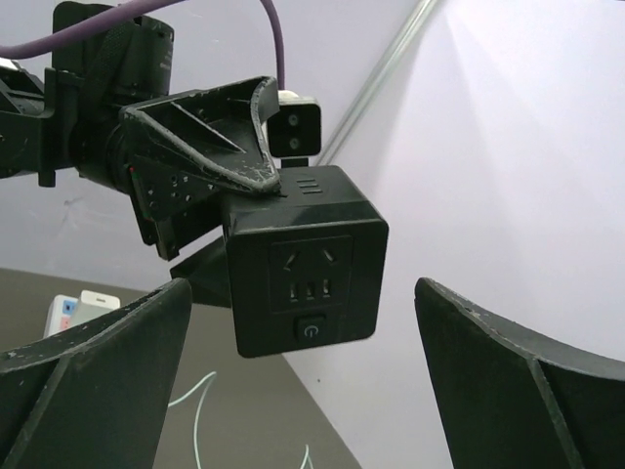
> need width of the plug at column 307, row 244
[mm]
Somewhere near 58 millimeters.
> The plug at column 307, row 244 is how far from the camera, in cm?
13.4 centimeters, roughly.
